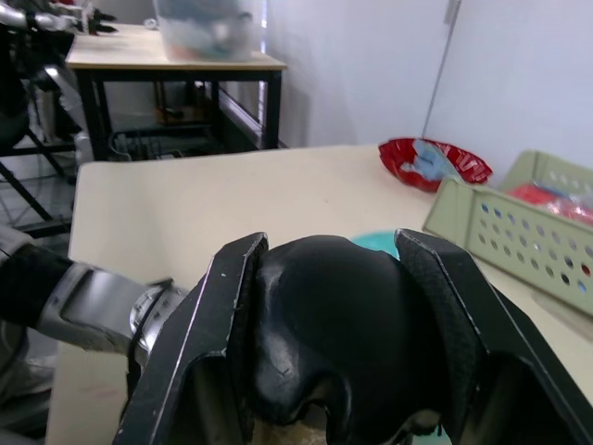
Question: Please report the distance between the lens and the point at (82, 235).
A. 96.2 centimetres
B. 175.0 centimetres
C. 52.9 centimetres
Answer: C.

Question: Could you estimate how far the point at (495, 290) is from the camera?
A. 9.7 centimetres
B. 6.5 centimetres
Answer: B.

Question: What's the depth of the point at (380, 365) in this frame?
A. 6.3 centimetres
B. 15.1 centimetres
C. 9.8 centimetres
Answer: A.

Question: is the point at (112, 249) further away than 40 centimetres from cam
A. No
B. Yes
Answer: B.

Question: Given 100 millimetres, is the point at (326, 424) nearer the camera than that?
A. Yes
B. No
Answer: A.

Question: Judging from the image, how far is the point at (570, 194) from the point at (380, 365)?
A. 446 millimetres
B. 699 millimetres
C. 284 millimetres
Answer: B.

